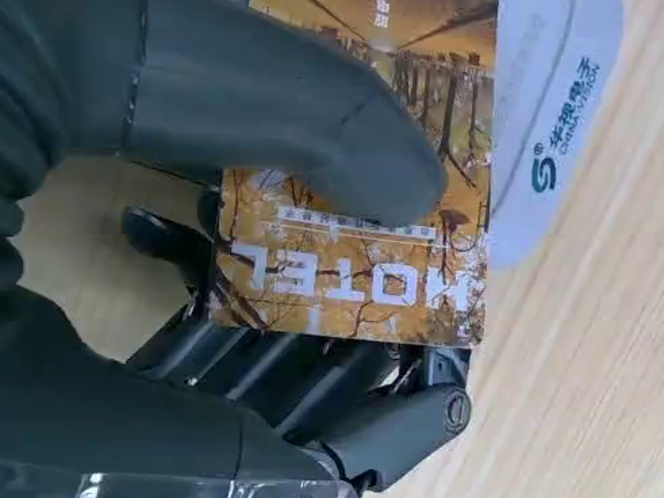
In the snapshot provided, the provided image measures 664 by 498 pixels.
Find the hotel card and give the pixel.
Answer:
[357,280]

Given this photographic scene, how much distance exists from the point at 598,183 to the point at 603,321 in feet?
0.167

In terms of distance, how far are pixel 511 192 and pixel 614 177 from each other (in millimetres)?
52

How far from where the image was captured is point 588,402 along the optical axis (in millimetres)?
207

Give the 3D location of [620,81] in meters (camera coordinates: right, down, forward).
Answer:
(0.092, -0.054, 0.179)

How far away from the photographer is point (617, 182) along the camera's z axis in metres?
0.187

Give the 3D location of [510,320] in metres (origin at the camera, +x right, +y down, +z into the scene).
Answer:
(0.060, 0.024, 0.190)

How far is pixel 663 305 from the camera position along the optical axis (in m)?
0.203

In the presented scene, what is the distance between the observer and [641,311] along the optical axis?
7.94 inches

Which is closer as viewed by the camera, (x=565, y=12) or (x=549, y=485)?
(x=565, y=12)

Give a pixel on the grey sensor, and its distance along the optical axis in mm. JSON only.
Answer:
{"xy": [565, 75], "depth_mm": 154}

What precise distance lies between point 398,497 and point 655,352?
11.2 centimetres

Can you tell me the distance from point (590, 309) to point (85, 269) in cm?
16.0

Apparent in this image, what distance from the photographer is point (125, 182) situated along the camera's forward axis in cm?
16.5

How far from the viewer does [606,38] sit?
0.154 m

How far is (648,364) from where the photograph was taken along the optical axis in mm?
209

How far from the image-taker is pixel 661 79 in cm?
18.1

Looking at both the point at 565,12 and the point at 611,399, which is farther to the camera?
the point at 611,399
